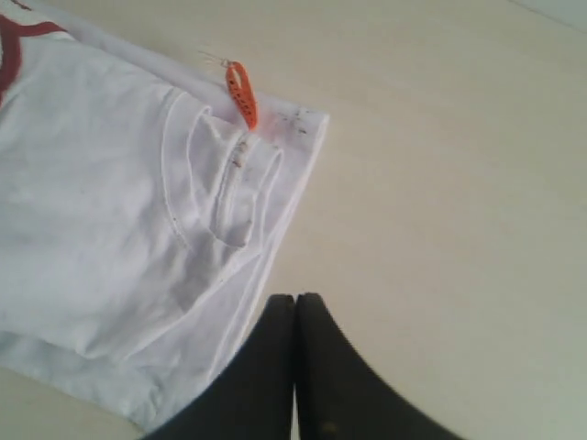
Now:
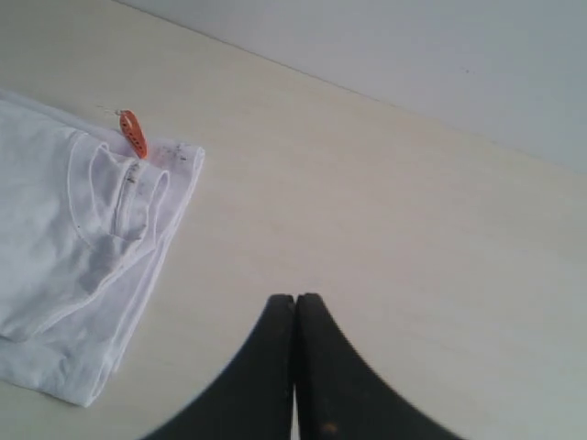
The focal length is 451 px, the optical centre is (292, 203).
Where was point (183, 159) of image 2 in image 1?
[303, 132]
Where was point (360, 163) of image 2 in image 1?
[543, 134]
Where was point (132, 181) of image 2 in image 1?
[238, 165]
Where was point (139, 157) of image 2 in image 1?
[248, 126]
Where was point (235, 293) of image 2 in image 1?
[356, 319]
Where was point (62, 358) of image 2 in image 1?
[153, 388]
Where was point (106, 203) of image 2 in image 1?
[207, 191]
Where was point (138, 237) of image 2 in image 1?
[242, 243]
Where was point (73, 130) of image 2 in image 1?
[169, 88]
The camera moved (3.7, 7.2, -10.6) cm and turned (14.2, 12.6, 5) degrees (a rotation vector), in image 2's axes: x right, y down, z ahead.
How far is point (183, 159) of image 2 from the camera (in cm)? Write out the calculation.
Same point in image 1: (303, 132)
Lens distortion: small
Corrected for the turn = (303, 132) rotated by (-14.2, -12.6, -5) degrees = (201, 248)
Shift in y = 248 - 159 = 89 px
Pixels from centre = 248 - 203 = 45 px
Depth = (focal length × move down - pixels from centre × move ahead) / shift = (451 × 7.2 - 45 × (-10.6)) / 89 = (3247.2 - (-477)) / 89 = 3724.2 / 89 = 41.8 cm
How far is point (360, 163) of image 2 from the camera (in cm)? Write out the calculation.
Same point in image 1: (543, 134)
Lens distortion: small
Corrected for the turn = (543, 134) rotated by (-14.2, -12.6, -5) degrees = (422, 232)
Shift in y = 232 - 163 = 69 px
Pixels from centre = 232 - 203 = 29 px
Depth = (focal length × move down - pixels from centre × move ahead) / shift = (451 × 7.2 - 29 × (-10.6)) / 69 = (3247.2 - (-307.4)) / 69 = 3554.6 / 69 = 51.5 cm
